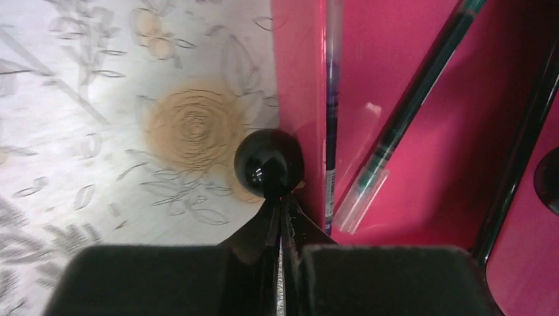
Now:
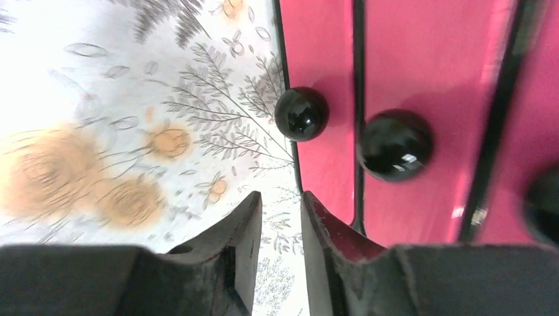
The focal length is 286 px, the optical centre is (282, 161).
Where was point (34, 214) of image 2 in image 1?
[181, 168]
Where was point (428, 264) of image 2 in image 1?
on the gripper
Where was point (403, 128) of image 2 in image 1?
moved
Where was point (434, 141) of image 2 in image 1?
moved
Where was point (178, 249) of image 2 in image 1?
on the gripper
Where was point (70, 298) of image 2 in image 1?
on the gripper
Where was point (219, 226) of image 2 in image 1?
on the gripper
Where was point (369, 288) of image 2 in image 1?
on the gripper
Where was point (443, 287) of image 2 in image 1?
on the gripper
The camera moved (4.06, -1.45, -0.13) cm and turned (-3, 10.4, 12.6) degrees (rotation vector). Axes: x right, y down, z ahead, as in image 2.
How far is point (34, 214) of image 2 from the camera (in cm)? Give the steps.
Match in image 1: (181, 168)
Lens distortion: small
With the camera's turn undone = (181, 168) rotated by (3, -10.4, -12.6) degrees = (121, 183)
Shift in x = 121 - 34 = 87 px
Pixels from centre = 121 - 282 = -161 px
Depth = (focal length × move right - pixels from centre × move ahead) / shift = (286 × 4.06 - (-161) × (-0.13)) / 87 = (1161.16 - 20.93) / 87 = 1140.23 / 87 = 13.1 cm
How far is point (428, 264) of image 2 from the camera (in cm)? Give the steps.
Match in image 1: it moves with the camera, so can't triangulate
Depth by eye ≈ 3.2 cm
